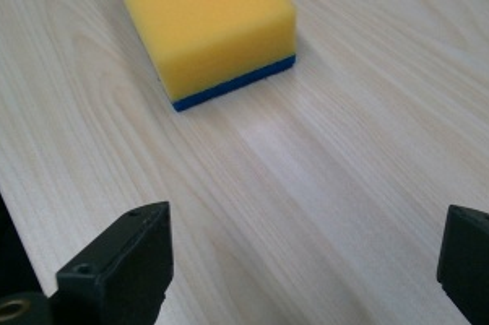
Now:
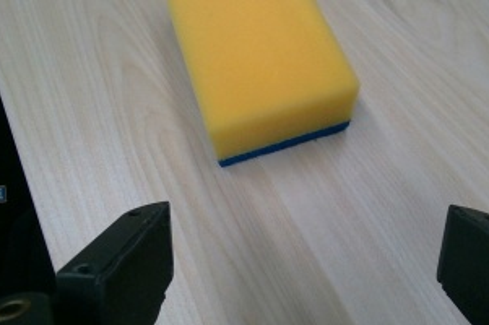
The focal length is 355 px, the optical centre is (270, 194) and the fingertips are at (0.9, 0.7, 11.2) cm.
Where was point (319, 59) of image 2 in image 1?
out of view
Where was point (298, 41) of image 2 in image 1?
out of view
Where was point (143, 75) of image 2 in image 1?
[94, 44]
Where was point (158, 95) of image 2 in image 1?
[110, 59]
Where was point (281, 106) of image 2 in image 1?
[225, 35]
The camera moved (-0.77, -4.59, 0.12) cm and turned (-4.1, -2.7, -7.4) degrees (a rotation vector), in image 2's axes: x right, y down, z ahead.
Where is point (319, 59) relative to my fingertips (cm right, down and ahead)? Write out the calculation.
Match in image 1: out of view, so can't triangulate
Estimated depth: about 15.7 cm
Right of the camera = (x - centre x) * depth / focal length = (319 - 270) * 15.7 / 355 = 2.2 cm
Down from the camera = (y - centre y) * depth / focal length = (59 - 194) * 15.7 / 355 = -6.0 cm
Offset = (right, down, depth) - fingertips = (2.2, -6.0, 15.7) - (0.9, 0.7, 11.2) = (1.3, -6.7, 4.5) cm
Between the fingers? no
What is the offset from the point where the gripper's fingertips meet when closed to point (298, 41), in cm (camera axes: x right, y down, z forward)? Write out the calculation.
Match in image 1: out of view, so can't triangulate
Estimated depth: about 16.1 cm
Right of the camera = (x - centre x) * depth / focal length = (298 - 270) * 16.1 / 355 = 1.3 cm
Down from the camera = (y - centre y) * depth / focal length = (41 - 194) * 16.1 / 355 = -6.9 cm
Offset = (right, down, depth) - fingertips = (1.3, -6.9, 16.1) - (0.9, 0.7, 11.2) = (0.4, -7.6, 4.9) cm
Between the fingers? no
